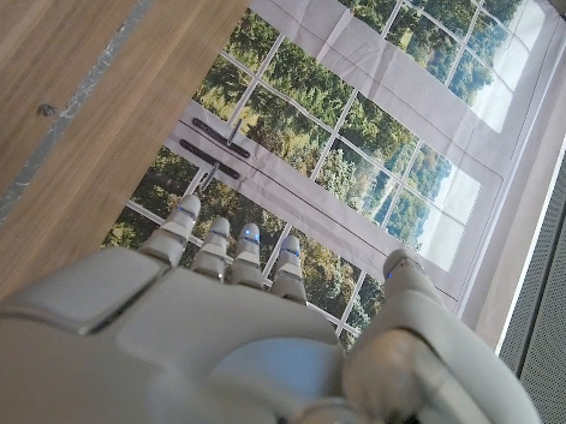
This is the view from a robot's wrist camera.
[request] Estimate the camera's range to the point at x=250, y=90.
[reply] 22.1 in or so.
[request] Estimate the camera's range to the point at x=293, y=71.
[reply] 23.1 in or so.
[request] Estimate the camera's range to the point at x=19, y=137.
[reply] 8.3 in or so.
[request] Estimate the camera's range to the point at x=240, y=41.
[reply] 22.3 in or so.
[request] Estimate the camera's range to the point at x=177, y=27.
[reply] 13.7 in or so.
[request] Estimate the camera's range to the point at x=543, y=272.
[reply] 46.8 in or so.
